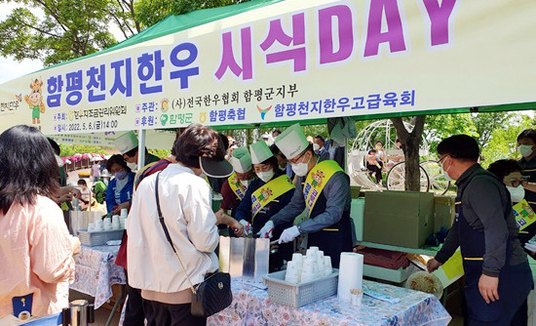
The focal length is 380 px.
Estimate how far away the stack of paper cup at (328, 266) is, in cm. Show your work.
Edge pixels: (326, 255), (328, 275)
Physical span ~ 9.9 cm
Span in the image = sqrt((328 - 326)**2 + (275 - 255)**2) = 20 px
Distance = focal length * physical span / span in the image = 380 * 9.9 / 20 = 188.1 cm
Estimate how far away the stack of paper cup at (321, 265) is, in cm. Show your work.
Edge pixels: (320, 250), (321, 277)
Physical span ~ 13.0 cm
Span in the image = sqrt((321 - 320)**2 + (277 - 250)**2) = 27 px
Distance = focal length * physical span / span in the image = 380 * 13.0 / 27 = 183.0 cm
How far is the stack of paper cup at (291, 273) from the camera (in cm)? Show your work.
Edge pixels: (293, 261), (291, 283)
Physical span ~ 10.4 cm
Span in the image = sqrt((293 - 291)**2 + (283 - 261)**2) = 22 px
Distance = focal length * physical span / span in the image = 380 * 10.4 / 22 = 179.6 cm
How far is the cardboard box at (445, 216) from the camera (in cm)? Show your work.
Edge pixels: (444, 195), (444, 231)
Physical span ~ 33.9 cm
Span in the image = 231 - 195 = 36 px
Distance = focal length * physical span / span in the image = 380 * 33.9 / 36 = 357.8 cm
